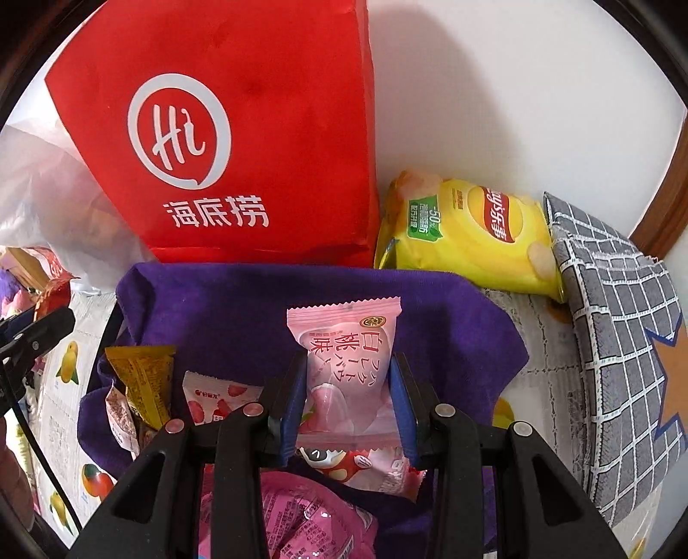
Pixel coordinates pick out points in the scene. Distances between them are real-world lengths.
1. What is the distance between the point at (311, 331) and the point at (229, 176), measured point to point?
103 mm
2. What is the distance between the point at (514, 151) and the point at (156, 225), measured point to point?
354 mm
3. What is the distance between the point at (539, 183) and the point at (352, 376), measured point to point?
301 mm
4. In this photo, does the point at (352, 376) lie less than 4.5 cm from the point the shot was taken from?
Nope
